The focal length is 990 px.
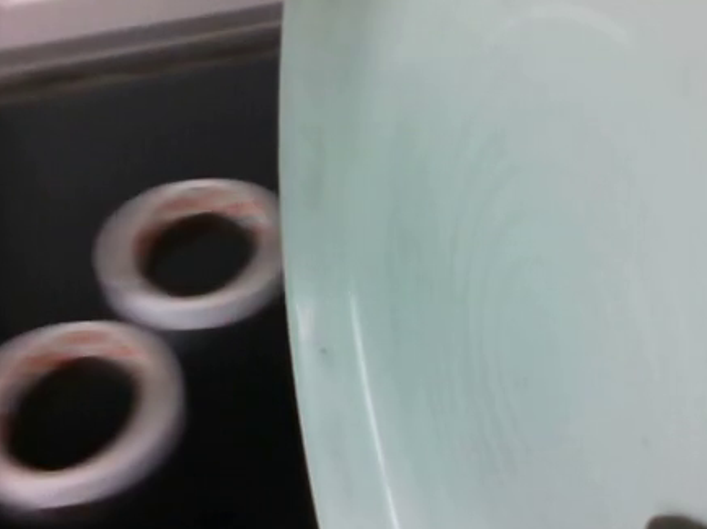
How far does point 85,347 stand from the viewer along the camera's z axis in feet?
1.656

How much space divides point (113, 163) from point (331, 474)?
1.325ft

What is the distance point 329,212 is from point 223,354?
11.49 inches

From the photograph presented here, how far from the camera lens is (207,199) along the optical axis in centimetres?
56.1

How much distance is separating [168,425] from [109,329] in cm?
6.4

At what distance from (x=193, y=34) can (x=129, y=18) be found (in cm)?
5.0

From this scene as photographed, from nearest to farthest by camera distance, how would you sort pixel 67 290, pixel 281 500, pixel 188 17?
pixel 281 500 < pixel 67 290 < pixel 188 17

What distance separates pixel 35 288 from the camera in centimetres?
53.3

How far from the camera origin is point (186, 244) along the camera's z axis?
21.63 inches

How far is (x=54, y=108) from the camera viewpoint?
0.622 metres

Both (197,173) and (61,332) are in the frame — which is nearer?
(61,332)

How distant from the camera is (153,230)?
55.6 centimetres

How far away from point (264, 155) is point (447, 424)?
16.26 inches

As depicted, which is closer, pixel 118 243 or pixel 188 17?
pixel 118 243

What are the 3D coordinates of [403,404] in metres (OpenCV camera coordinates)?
(0.011, 0.030, 0.212)

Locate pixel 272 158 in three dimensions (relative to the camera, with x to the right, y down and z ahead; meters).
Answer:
(-0.048, -0.062, 0.589)

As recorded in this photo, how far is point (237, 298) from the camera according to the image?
0.517 metres

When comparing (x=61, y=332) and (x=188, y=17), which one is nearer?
(x=61, y=332)

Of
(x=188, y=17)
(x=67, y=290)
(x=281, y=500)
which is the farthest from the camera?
(x=188, y=17)

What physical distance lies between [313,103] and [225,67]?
0.439 meters

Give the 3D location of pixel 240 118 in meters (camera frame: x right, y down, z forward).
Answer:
(-0.069, -0.089, 0.612)

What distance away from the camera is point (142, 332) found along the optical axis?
0.509 meters

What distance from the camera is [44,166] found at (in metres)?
0.591
